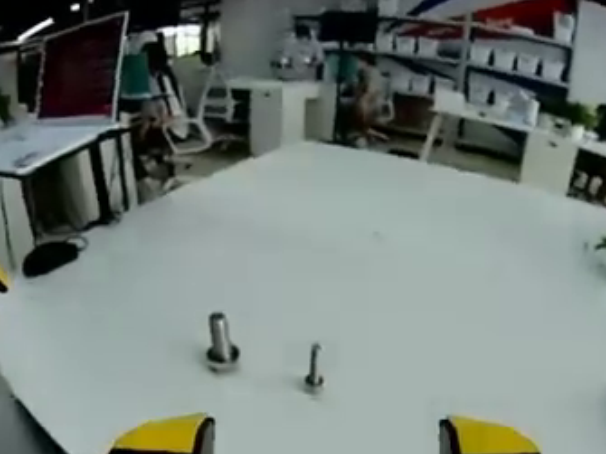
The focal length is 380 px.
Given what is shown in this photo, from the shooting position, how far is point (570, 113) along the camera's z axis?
8.825 ft

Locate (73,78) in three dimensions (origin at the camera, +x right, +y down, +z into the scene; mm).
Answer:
(-550, -366, 755)

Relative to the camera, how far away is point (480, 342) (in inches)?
16.77

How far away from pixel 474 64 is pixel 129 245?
547.6cm

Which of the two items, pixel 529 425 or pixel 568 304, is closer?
pixel 529 425

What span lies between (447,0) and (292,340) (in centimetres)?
592.6

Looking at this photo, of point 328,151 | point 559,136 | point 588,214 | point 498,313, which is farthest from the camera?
point 559,136

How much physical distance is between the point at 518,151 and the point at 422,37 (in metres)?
2.178

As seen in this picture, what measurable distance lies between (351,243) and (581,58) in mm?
5403

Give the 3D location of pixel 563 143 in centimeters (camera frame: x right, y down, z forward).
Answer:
(201.5, -68.6, 244.7)

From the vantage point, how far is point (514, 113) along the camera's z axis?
2922 mm

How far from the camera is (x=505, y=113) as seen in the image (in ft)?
9.595

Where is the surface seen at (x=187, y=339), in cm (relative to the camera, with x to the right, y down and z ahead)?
(-13.7, 13.0, 42.4)

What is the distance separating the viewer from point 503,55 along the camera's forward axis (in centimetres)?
447.6

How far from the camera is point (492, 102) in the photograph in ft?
15.656

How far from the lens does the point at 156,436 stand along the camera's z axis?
86 mm

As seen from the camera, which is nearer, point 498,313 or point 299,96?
point 498,313

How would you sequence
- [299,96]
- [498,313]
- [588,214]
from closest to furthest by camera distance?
[498,313]
[588,214]
[299,96]

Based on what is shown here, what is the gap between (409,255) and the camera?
62.4cm

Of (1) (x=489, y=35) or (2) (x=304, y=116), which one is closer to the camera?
(2) (x=304, y=116)

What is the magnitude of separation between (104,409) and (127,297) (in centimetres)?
20.0

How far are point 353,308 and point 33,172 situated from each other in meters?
0.590

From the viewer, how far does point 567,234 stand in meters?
0.742
